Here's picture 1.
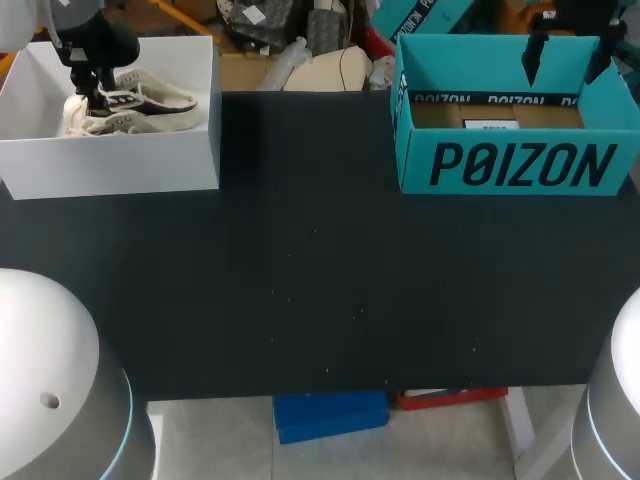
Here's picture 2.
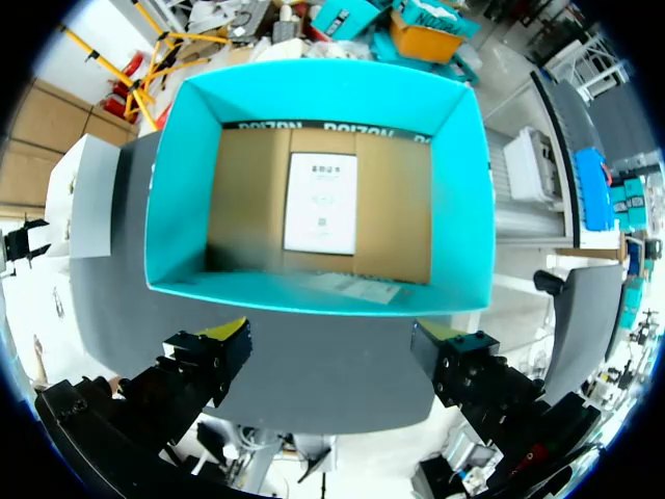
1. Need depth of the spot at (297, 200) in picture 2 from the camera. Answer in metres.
~0.344 m
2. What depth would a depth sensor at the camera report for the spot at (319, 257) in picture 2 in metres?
~0.345 m
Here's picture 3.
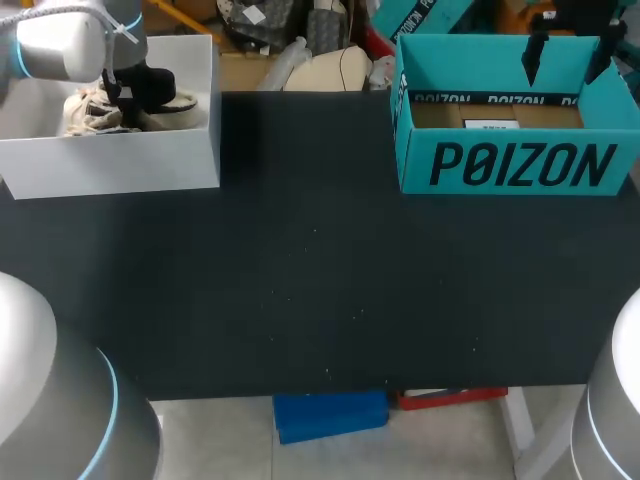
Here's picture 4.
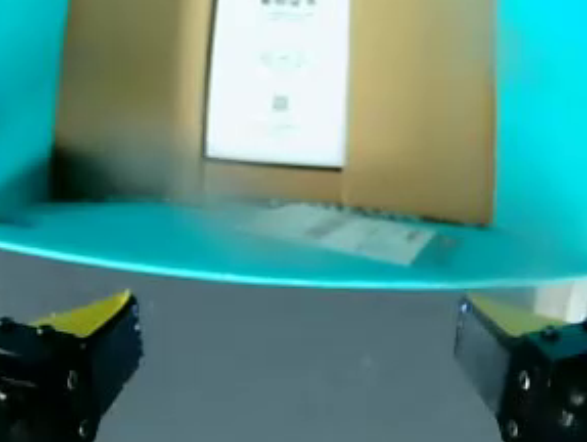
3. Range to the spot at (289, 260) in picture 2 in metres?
~0.345 m
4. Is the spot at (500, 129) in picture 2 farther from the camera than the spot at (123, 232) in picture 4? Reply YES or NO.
YES
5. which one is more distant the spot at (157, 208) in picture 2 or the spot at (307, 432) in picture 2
the spot at (307, 432) in picture 2
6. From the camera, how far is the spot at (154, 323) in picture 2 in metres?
~0.343 m
